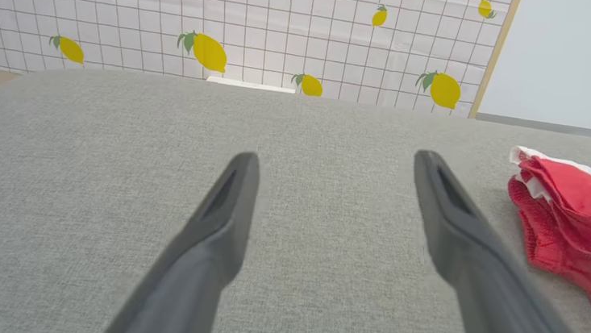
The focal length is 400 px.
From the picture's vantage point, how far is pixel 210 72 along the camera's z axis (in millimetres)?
963

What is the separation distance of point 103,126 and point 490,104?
1102 mm

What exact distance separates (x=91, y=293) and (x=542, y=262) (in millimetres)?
270

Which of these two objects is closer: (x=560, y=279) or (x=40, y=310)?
(x=40, y=310)

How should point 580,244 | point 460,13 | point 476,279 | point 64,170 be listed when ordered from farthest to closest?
point 460,13 → point 64,170 → point 580,244 → point 476,279

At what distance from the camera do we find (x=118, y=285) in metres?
0.23

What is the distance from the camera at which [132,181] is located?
0.960 ft

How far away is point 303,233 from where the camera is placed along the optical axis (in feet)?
0.87

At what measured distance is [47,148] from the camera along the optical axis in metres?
0.32

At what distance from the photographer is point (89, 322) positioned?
0.683ft

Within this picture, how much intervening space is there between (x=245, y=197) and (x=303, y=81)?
0.90m

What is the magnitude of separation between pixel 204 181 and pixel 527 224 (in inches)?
9.38

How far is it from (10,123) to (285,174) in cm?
24.7

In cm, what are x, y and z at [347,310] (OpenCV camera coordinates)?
(2.9, 8.0, 22.6)

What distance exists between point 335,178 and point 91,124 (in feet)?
0.72

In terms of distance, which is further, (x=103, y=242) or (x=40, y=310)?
(x=103, y=242)

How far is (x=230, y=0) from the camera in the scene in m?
0.86

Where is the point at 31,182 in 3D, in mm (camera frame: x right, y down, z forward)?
(-185, 11, 286)

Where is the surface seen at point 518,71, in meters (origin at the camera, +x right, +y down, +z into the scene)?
(0.643, -0.274, 1.076)

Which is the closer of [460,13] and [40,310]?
[40,310]

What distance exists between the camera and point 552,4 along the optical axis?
0.96m

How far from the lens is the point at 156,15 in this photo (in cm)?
89.5

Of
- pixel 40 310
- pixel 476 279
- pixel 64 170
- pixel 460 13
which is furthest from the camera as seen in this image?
pixel 460 13
